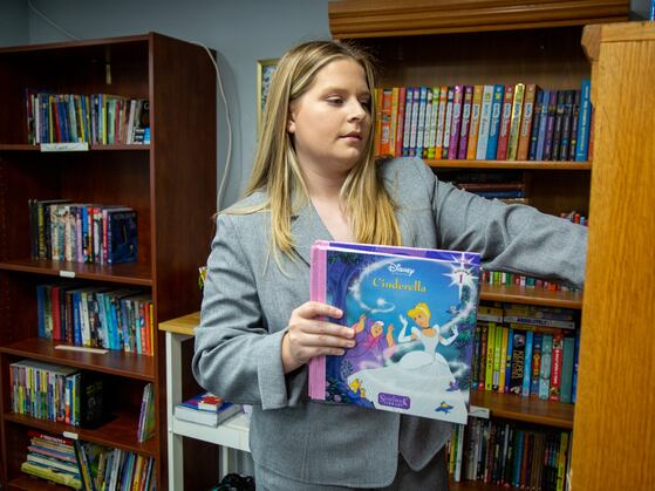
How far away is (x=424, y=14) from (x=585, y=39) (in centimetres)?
125

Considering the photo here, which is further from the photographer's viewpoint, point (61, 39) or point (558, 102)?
point (61, 39)

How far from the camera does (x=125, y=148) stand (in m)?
2.18

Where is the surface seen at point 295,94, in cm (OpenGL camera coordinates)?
(-6, 28, -104)

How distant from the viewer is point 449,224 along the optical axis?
1025mm

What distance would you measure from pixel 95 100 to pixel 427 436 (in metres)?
2.06

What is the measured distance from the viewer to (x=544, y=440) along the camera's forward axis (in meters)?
1.92

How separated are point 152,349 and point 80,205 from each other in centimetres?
74

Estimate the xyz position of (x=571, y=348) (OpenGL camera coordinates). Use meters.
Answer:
(0.80, -0.34, -1.85)

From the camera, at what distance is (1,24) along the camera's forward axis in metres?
2.70

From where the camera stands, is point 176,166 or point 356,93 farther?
point 176,166

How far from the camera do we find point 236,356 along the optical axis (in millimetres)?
918

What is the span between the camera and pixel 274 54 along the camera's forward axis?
2.35m

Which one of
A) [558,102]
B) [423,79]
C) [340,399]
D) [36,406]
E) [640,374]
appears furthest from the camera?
[36,406]

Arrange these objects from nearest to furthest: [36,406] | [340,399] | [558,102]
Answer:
[340,399] → [558,102] → [36,406]

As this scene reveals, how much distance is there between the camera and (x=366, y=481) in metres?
0.95

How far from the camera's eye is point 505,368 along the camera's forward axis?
6.35 feet

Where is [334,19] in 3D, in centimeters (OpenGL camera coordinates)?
(2, 73, -182)

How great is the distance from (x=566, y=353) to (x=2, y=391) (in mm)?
2422

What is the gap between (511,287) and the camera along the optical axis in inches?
74.1

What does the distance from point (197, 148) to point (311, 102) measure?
1.43 metres

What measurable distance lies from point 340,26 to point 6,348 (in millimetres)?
2034

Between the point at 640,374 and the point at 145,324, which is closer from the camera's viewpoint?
the point at 640,374
